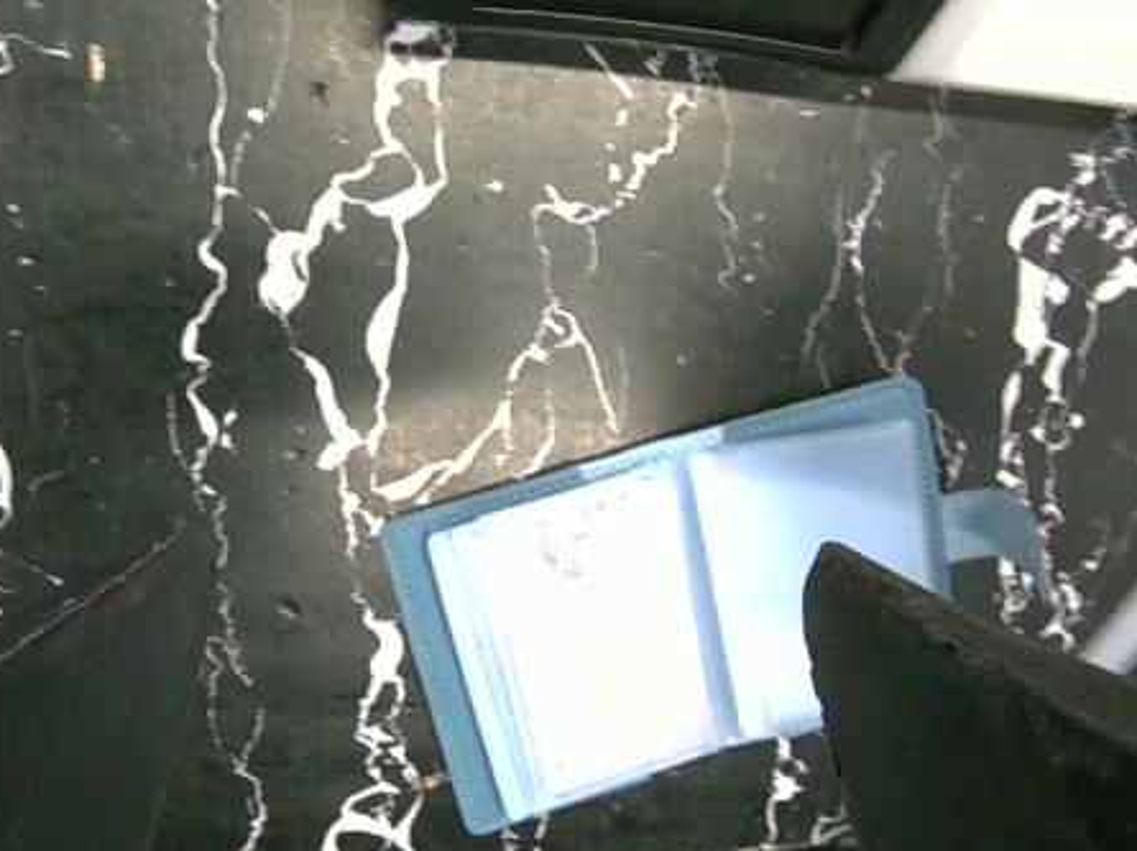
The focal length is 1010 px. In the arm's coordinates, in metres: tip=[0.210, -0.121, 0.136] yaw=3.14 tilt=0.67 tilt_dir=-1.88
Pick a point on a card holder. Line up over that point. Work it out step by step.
Card holder: at (604, 606)
Spot straight below the gripper: (404, 404)
Gap right in the image ≈ 0.055 m
Gap up in the image ≈ -0.060 m
Image right, in the arm's axes = (cos(yaw), sin(yaw)) = (cos(3.14), sin(3.14)) = (-1.000, 0.002)
Image up, in the arm's axes = (-sin(yaw), cos(yaw)) = (-0.002, -1.000)
Move = gap right × image right + gap up × image up = 0.055 × (-1.000, 0.002) + (-0.060) × (-0.002, -1.000) = (-0.055, 0.060) m
Goal = tip + move = (0.210, -0.121) + (-0.055, 0.060) = (0.155, -0.061) m
Length of the move = √((-0.055)² + 0.060²) = 0.081 m
Lined up before the move (within 0.02 m)? 0.081 ≥ 0.02, so no
